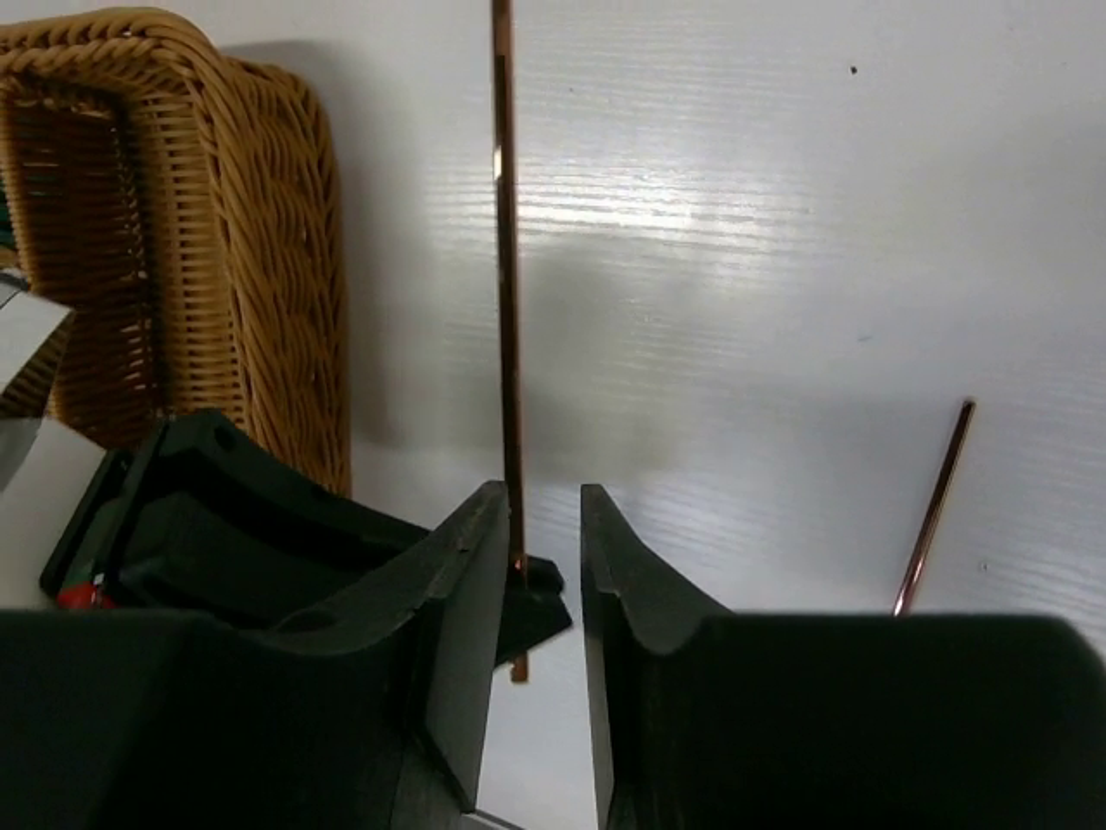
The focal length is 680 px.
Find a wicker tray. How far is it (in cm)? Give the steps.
Location: (166, 165)
Endpoints: (20, 256), (340, 247)
Size in the image = sqrt((340 - 20)^2 + (256 - 247)^2) = 320 px
True size ≈ 13.3 cm
Distance from the camera = focal length * true size / size in the image = 680 * 13.3 / 320 = 28.3 cm
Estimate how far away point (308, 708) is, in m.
0.049
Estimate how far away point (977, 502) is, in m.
0.222
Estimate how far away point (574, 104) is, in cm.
24.0
